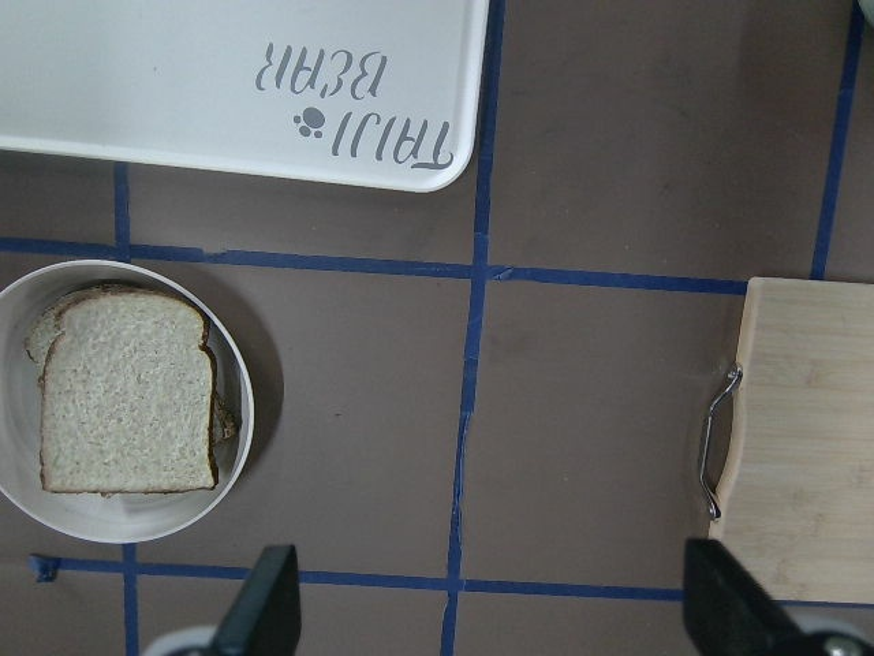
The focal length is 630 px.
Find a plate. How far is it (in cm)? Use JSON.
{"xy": [119, 518], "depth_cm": 45.8}
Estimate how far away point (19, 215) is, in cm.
43.0
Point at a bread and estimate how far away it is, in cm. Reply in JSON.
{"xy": [129, 368], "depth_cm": 41.0}
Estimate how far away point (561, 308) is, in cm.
44.5
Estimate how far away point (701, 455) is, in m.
0.464
